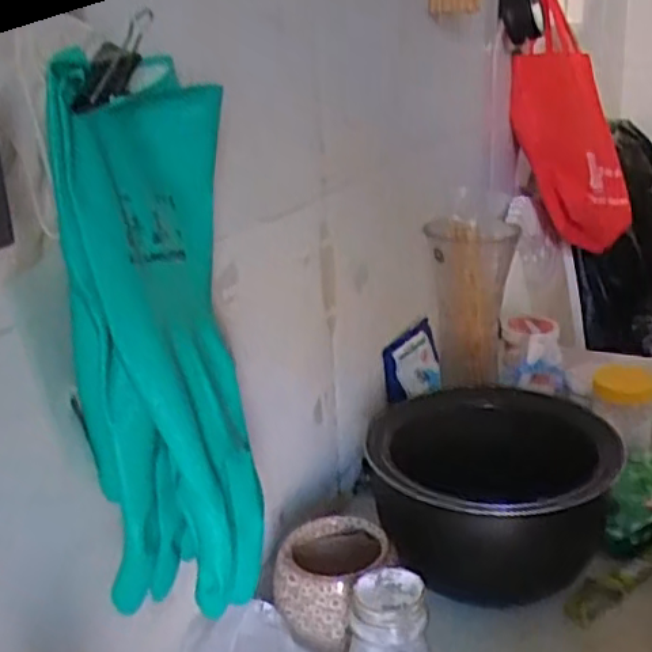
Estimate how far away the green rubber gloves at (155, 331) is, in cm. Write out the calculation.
Endpoints: (147, 58), (206, 616)
True size ≈ 32.7 cm
Size in pixels = sqrt((206 - 147)^2 + (616 - 58)^2) = 561 px
Focal length ≈ 800 px
Depth = focal length * true size / size in pixels = 800 * 32.7 / 561 = 46.6 cm
